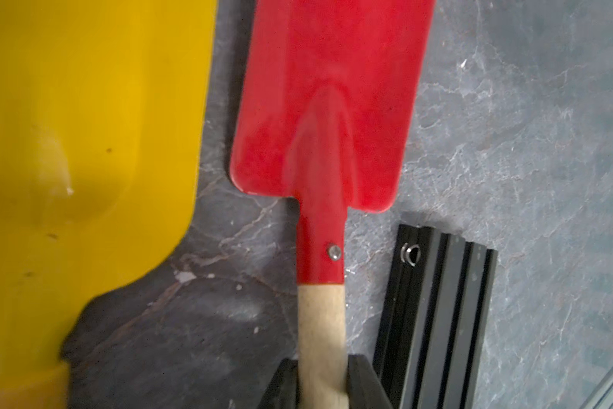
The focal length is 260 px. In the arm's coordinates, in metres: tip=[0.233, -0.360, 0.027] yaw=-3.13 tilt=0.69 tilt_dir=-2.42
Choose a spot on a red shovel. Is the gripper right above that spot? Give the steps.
Red shovel: pixel (330, 101)
Spot straight below the gripper: (319, 372)
Offset right in the image ~ 0.007 m
Offset up in the image ~ 0.093 m
Image right, in the arm's axes = (cos(yaw), sin(yaw)) = (cos(-3.13), sin(-3.13)) = (-1.000, -0.012)
Image up, in the arm's axes = (-sin(yaw), cos(yaw)) = (0.012, -1.000)
Move = offset right * image right + offset up * image up = 0.007 * (-1.000, -0.012) + 0.093 * (0.012, -1.000) = (-0.006, -0.093) m
Goal = tip + move = (0.233, -0.360) + (-0.006, -0.093) = (0.227, -0.453) m
Distance to move = sqrt((-0.006)**2 + (-0.093)**2) = 0.093 m
Lined up (within 0.02 m)? 0.093 >= 0.02, so no
